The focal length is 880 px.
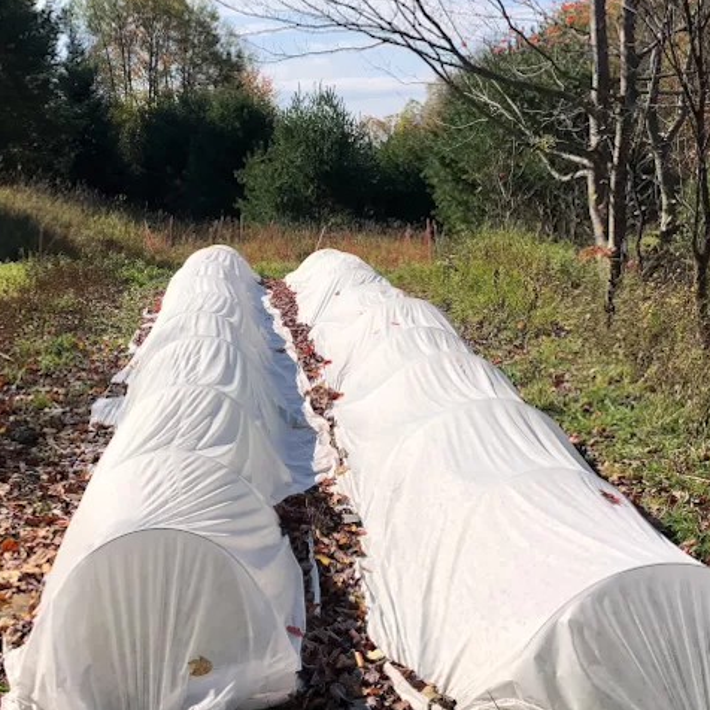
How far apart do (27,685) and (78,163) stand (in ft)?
79.2

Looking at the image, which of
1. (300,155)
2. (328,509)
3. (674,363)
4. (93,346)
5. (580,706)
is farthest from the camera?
(300,155)

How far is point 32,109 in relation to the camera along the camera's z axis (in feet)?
73.9

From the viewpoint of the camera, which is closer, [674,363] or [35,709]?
[35,709]

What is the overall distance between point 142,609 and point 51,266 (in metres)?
10.3

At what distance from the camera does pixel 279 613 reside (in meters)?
3.53

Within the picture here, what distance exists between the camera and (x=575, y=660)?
2.94 m

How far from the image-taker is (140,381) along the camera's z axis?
6157 millimetres

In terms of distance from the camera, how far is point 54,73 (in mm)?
22995

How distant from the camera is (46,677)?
9.99 ft

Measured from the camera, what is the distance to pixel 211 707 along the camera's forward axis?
305 centimetres

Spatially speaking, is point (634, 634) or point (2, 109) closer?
point (634, 634)

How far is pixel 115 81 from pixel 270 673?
1594 inches

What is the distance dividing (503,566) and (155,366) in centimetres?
345

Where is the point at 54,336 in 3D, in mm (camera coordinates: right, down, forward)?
(-3028, -189, 8755)

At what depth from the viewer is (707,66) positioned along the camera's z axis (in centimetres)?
698

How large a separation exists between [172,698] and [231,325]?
474 cm

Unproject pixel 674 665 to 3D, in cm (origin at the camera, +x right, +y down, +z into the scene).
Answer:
(103, 100, 295)

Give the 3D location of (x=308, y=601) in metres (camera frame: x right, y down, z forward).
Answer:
(-0.22, 1.13, 4.12)

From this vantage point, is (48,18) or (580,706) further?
(48,18)

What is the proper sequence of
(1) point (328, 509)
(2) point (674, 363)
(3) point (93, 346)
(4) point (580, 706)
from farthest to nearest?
(3) point (93, 346) → (2) point (674, 363) → (1) point (328, 509) → (4) point (580, 706)

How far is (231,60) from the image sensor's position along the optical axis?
3883 cm

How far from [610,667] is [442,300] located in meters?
8.43
